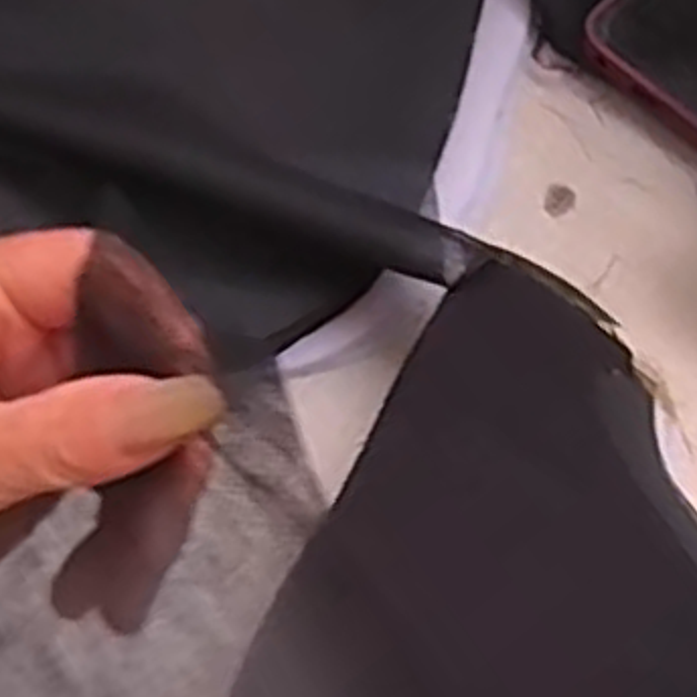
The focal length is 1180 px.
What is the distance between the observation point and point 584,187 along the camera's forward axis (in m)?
0.457

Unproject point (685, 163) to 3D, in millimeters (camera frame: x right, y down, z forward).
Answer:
(132, -72, 455)

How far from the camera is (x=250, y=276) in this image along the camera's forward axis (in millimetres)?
421

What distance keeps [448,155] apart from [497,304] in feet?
0.307

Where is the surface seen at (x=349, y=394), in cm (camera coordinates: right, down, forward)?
(0.0, 1.6, 43.3)

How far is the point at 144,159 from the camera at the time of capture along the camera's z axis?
43.1cm

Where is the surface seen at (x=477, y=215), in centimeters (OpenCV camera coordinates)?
(4.9, -5.1, 44.8)

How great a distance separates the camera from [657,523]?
347mm

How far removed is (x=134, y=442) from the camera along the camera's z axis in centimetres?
22.9

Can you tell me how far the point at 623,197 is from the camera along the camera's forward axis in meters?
0.455

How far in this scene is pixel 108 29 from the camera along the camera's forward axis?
0.463 meters

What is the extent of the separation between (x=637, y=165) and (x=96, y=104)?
21.3 centimetres

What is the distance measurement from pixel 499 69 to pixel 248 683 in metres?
0.257

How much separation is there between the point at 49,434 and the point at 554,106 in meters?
0.301

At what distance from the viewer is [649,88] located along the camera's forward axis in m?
0.458

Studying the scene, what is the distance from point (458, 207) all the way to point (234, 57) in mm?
104

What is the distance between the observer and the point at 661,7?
46.0cm
